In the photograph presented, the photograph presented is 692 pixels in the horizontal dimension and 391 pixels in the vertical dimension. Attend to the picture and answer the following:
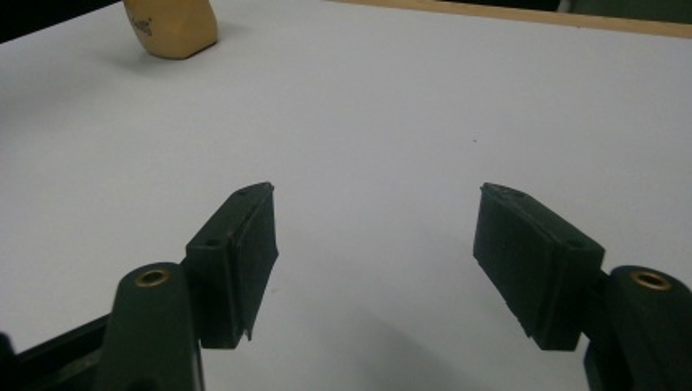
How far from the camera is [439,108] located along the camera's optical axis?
9.22 inches

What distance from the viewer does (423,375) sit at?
11.9 centimetres

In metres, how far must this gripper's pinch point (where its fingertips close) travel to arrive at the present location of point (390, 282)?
0.046

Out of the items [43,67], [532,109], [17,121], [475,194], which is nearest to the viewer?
[475,194]

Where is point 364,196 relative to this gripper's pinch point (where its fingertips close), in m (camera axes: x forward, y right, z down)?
(0.071, 0.001, -0.006)

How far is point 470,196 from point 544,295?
107mm

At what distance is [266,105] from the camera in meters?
0.263

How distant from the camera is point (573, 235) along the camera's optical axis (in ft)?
0.235

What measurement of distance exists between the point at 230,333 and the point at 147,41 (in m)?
0.363

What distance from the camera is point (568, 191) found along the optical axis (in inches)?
6.70

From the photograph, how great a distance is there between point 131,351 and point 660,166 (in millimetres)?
227

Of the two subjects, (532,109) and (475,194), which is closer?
(475,194)

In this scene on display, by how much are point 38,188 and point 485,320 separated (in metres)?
0.264

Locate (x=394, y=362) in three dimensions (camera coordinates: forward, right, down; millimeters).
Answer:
(123, 17, 59)

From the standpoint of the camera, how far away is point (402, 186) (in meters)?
0.185

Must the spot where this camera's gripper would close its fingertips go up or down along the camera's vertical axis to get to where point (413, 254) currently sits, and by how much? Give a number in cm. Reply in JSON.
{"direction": "down", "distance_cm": 1.9}

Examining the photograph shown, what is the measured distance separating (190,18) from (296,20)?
0.370 feet

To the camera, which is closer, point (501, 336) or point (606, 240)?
point (501, 336)

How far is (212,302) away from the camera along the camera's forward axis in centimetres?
7.1

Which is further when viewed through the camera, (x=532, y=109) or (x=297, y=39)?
(x=297, y=39)

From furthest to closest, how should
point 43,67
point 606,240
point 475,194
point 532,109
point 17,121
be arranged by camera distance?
point 43,67
point 17,121
point 532,109
point 475,194
point 606,240

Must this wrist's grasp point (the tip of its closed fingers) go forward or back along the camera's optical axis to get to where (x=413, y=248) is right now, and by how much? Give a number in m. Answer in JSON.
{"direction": "forward", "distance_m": 0.045}

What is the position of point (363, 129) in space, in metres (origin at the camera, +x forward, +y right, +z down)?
(0.226, 0.011, -0.042)

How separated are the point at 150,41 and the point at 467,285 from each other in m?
0.358

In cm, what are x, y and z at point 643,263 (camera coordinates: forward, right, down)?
(13.9, 11.8, 2.7)

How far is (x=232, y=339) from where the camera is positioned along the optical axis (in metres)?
0.073

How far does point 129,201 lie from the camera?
202mm
